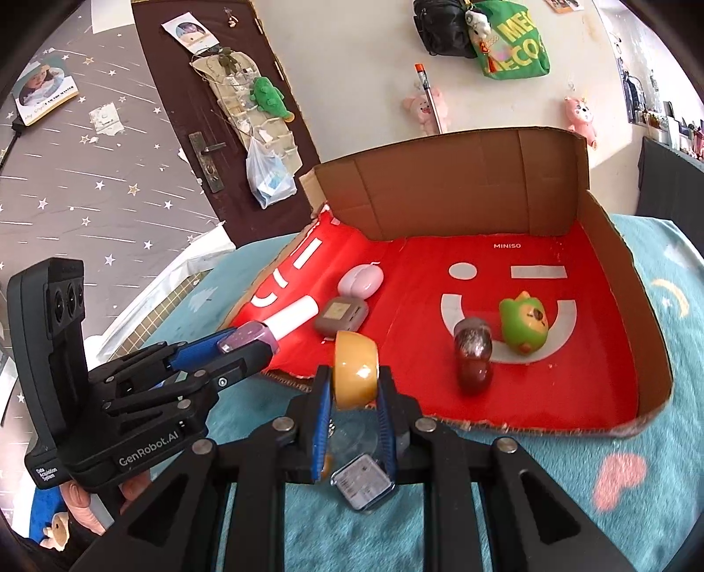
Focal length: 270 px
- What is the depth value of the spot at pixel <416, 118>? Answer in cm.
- The camera is 102.1 cm from the spot at pixel <416, 118>.
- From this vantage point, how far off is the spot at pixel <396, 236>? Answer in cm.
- Looks like 38.2 cm.
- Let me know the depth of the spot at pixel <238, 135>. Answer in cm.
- Approximately 88.5 cm.
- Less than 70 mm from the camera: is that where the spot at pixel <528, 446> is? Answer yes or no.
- no
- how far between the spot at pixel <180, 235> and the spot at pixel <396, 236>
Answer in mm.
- It's about 681 mm.
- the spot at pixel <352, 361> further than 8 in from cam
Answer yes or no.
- no
